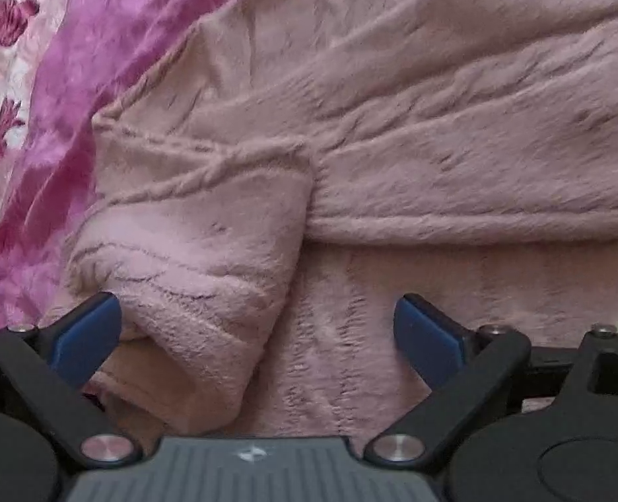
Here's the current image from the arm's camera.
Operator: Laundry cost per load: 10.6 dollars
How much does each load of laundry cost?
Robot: 10.6 dollars
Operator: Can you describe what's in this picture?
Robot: A robot gripper with blue pads is held over a soft, dusty pink piece of fabric with a cable-knit pattern, lying on a brighter patterned cloth.
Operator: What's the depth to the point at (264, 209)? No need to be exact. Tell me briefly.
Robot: Around 18 cm.
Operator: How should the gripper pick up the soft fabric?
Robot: Pinch a raised fold gently and lift slowly so the material doesn't snag or stretch.
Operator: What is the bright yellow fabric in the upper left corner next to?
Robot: It's pink and magenta, not yellow, and it's next to the soft knit-look garment or cloth.
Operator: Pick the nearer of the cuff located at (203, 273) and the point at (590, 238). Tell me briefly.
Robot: The point at (590, 238), I think.
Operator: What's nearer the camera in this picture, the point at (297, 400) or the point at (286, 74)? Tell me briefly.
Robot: The point at (297, 400) sits closer.
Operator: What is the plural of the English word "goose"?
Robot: The plural of "goose" is "geese".
